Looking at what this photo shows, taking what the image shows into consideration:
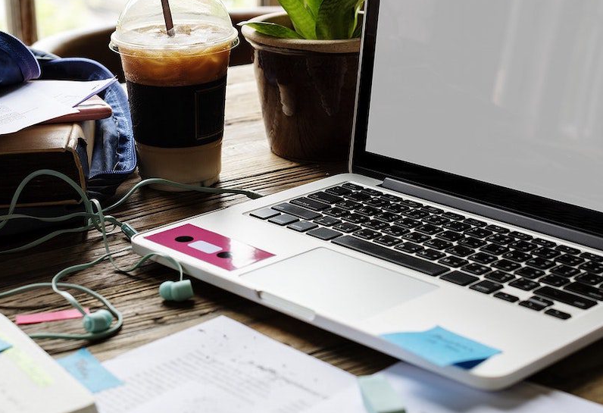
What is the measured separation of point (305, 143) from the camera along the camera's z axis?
42.1 inches

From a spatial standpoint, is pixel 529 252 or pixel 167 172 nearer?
pixel 529 252

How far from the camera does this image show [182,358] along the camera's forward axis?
0.65 m

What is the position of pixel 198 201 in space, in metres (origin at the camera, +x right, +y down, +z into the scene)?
(-0.11, 0.00, 0.96)

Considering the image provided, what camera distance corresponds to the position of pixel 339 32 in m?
1.03

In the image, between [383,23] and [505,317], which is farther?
[383,23]

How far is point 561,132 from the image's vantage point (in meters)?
0.80

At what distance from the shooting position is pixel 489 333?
2.09 feet

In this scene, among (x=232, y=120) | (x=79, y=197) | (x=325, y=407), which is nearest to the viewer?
(x=325, y=407)

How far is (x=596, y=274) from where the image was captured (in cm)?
72

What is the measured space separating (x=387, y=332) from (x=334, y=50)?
0.45 meters

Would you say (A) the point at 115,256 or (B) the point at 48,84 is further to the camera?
(B) the point at 48,84

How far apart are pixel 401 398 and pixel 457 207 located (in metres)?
0.31

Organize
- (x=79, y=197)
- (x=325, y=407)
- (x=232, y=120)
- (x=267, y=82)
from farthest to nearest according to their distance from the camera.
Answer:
(x=232, y=120) > (x=267, y=82) > (x=79, y=197) > (x=325, y=407)

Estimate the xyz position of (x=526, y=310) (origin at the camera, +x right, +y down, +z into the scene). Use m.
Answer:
(0.16, 0.07, 0.67)

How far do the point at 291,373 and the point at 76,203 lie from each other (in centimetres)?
34

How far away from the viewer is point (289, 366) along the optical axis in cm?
64

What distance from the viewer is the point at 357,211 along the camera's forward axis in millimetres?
864

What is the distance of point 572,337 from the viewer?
2.05 ft

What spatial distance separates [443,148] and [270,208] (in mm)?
174

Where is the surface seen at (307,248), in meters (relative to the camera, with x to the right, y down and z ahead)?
(0.00, 0.04, 0.79)

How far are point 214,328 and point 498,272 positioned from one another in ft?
0.74

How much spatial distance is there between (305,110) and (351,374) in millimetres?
478
